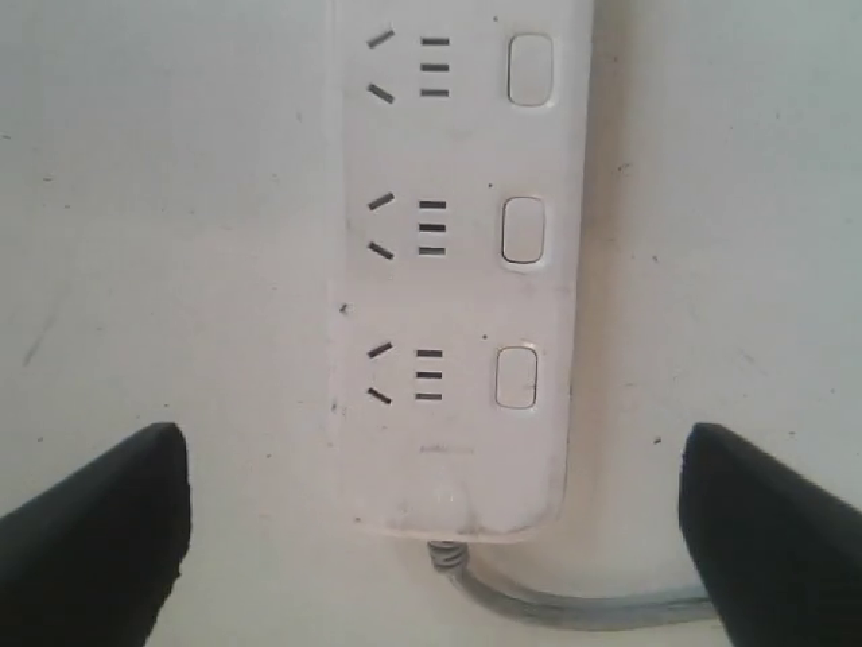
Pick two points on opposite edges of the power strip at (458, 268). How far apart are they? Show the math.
Physical span ≈ 6.5 cm
Endpoints: (342, 263), (577, 274)
Apparent span = √((577 − 342)² + (274 − 263)²) = 235 px
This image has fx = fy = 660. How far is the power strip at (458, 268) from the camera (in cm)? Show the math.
Distance = focal length × physical span ÷ apparent span = 660 × 6.5 ÷ 235 = 18.3 cm
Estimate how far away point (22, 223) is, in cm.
21.9
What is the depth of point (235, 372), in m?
0.22
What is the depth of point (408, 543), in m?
0.23
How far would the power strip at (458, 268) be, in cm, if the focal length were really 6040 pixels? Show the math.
Distance = focal length × physical span ÷ apparent span = 6040 × 6.5 ÷ 235 = 167.1 cm
